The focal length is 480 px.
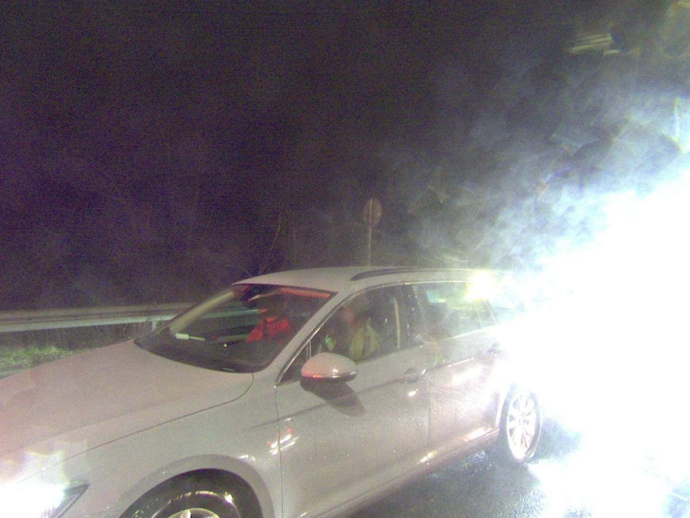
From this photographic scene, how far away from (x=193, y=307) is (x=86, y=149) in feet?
38.6

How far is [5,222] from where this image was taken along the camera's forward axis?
13.6 meters

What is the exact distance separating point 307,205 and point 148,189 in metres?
5.98

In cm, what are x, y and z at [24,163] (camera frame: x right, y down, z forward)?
(-1134, -324, 1585)

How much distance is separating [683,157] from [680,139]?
7.86 meters

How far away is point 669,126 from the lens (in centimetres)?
4473

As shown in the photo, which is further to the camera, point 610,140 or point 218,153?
point 610,140

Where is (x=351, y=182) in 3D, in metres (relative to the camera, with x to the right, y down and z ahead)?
(0.26, -3.61, 23.49)

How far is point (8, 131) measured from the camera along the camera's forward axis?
12.4 metres

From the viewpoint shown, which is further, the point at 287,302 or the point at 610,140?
the point at 610,140

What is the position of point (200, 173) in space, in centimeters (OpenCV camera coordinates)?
(-515, -292, 1651)

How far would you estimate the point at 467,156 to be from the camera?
26200mm

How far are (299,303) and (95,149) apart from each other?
14452 millimetres

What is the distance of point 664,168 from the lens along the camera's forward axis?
37499 millimetres

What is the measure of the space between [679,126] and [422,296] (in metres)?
50.6

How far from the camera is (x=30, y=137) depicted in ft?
44.6

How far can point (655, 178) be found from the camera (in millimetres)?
37736

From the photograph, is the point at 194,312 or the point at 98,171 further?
the point at 98,171

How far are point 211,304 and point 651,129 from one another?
51779 mm

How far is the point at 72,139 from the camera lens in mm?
13888

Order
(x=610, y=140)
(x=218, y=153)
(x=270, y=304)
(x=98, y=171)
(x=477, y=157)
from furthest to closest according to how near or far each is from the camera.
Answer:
(x=610, y=140)
(x=477, y=157)
(x=218, y=153)
(x=98, y=171)
(x=270, y=304)

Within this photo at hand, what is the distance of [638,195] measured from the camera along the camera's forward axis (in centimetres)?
3846

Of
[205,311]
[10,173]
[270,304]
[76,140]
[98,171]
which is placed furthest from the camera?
[98,171]
